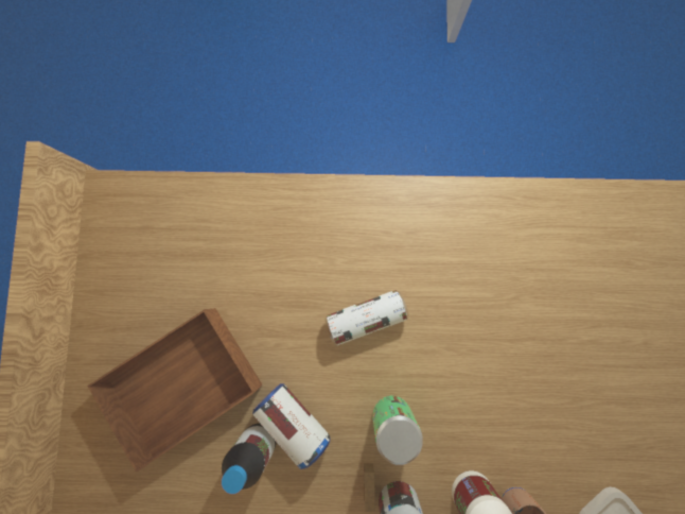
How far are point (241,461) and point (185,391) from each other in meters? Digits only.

0.190

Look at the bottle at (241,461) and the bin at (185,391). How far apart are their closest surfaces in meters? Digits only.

0.045

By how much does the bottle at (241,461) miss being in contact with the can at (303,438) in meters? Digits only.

0.006

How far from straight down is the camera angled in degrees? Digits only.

5

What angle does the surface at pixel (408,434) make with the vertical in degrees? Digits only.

90

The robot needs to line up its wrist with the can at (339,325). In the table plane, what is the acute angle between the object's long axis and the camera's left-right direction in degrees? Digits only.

20

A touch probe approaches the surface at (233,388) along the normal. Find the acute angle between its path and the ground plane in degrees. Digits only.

90

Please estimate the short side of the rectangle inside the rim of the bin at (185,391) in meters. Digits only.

0.150

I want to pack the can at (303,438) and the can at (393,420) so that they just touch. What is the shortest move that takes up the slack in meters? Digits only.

0.072

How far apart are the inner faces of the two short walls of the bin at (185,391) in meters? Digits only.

0.211

